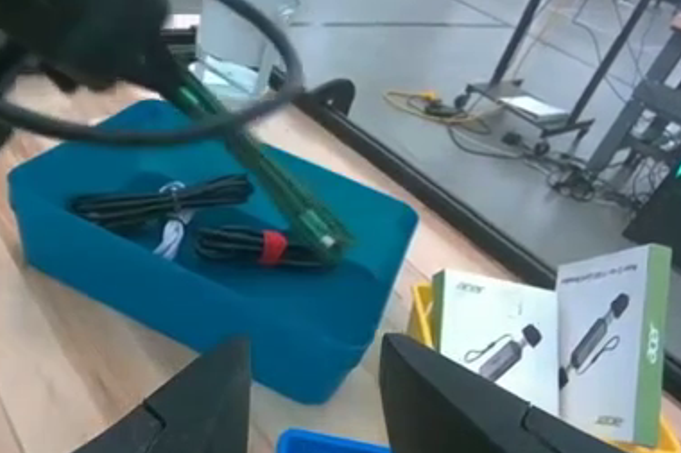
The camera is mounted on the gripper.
Q: I need to line up with the red strap. How far sideways? I need it in cm.
A: left 0.2 centimetres
Q: How far is the fingertip position from the blue basket near (113, 269)? I need it in cm.
A: 27.6 centimetres
Q: Distance from the jaw tips to the red strap along the approach axis? I need it in cm.
A: 32.9 centimetres
